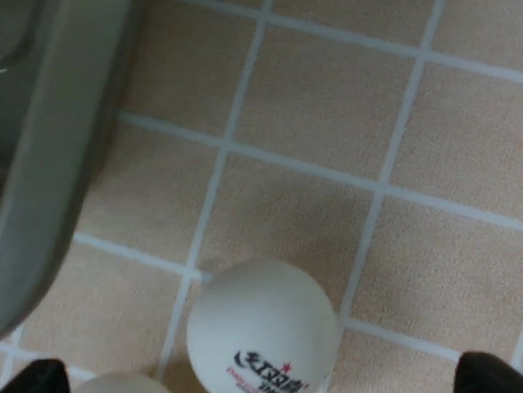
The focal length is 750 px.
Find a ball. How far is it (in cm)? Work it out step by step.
Pixel: (262, 320)
Edges: (194, 371), (330, 303)
Size in the image = √((330 - 194)² + (371 - 303)²) = 152 px
Physical size ≈ 3.9 cm
Distance = focal length × physical size / size in the image = 750 × 3.9 / 152 = 19.2 cm
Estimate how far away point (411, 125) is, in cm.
21.8
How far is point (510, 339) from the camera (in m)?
0.210
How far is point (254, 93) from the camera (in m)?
0.227
